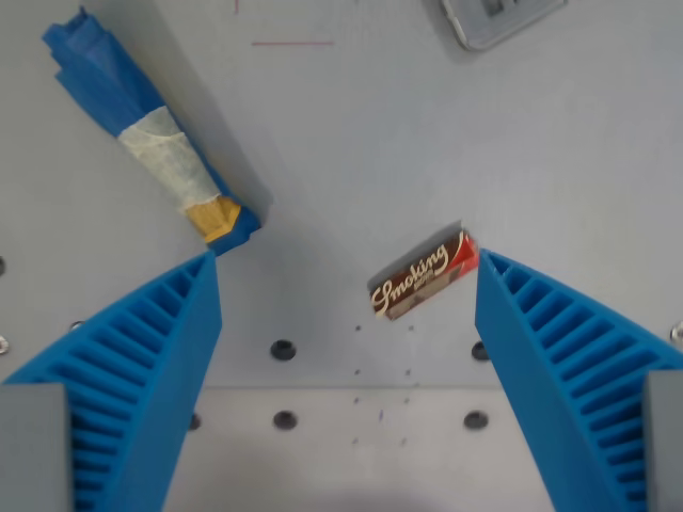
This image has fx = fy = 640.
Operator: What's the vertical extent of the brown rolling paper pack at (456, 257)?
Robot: 1.0 inches.
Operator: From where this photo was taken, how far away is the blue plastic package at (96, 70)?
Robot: 13.2 inches.
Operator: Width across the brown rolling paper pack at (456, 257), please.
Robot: 1.0 inches.
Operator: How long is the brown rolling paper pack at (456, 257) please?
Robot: 3.0 inches.
